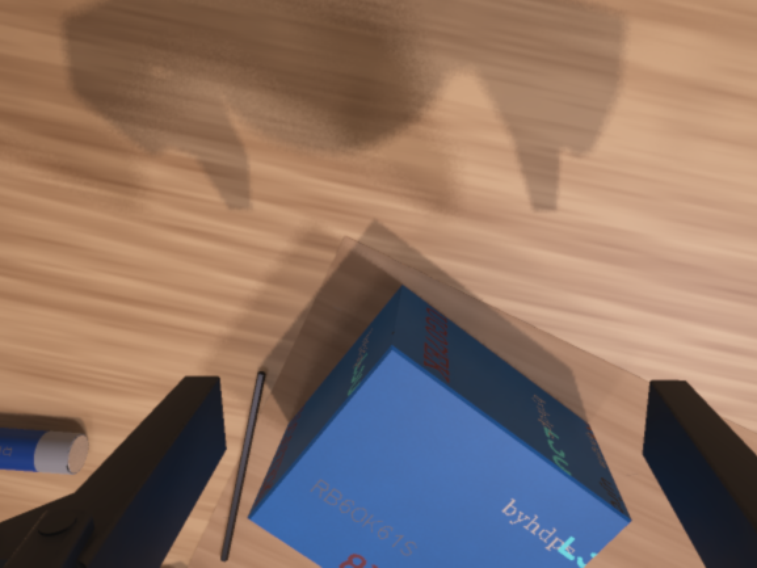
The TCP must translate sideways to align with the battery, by one hundred thirty-seven millimetres left.
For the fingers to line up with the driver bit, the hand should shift sixty-nine millimetres left.
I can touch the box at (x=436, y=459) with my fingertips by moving one millimetre right, thirty-one millimetres down and thirty-one millimetres forward.
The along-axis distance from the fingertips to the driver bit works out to eighty-one millimetres.
